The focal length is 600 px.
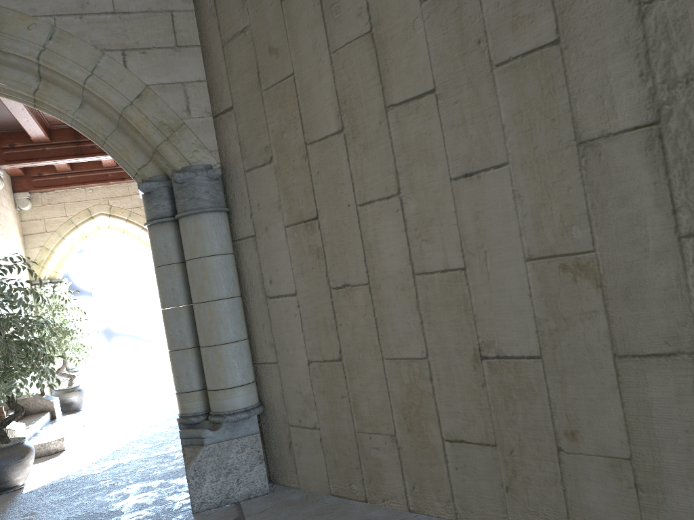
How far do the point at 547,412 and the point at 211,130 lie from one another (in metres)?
2.18

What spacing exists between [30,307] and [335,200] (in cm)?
263

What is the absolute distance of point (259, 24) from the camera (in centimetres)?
292

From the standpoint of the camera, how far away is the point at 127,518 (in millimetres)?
3157

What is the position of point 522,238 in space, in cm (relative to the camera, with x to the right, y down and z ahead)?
(61, -17, 209)

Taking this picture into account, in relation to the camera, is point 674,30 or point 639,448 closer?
point 674,30

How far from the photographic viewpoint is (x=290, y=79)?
2.81m

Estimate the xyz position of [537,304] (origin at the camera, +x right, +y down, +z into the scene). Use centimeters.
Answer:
(66, 6, 208)

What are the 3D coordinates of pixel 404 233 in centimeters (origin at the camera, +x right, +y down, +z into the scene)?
(24, -22, 245)

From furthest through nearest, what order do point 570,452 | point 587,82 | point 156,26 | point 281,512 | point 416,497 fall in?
point 156,26
point 281,512
point 416,497
point 570,452
point 587,82

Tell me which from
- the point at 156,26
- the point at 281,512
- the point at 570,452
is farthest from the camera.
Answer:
the point at 156,26

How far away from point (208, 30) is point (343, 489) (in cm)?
249

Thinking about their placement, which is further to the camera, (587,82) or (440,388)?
(440,388)

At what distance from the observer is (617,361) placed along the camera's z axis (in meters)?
1.91

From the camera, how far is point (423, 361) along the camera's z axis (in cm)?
246

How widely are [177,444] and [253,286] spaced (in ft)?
6.82

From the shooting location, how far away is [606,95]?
183cm

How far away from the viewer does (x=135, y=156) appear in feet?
10.5

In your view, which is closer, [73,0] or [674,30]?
[674,30]

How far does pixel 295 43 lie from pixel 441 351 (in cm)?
155

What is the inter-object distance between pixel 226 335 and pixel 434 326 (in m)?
1.22

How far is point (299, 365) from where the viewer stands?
3028mm

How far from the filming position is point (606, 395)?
195cm
